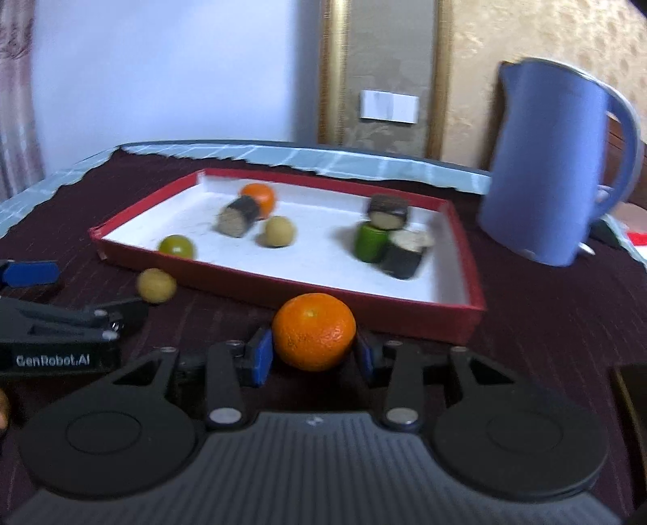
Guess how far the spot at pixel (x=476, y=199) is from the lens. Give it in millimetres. 415 millimetres
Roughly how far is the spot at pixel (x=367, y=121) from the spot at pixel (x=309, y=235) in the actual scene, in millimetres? 706 millimetres
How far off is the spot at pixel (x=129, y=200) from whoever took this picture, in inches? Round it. 15 inches
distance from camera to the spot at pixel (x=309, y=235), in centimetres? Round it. 30 centimetres
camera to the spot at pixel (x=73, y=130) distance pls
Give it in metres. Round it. 0.89 metres
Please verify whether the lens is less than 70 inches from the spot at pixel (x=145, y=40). yes
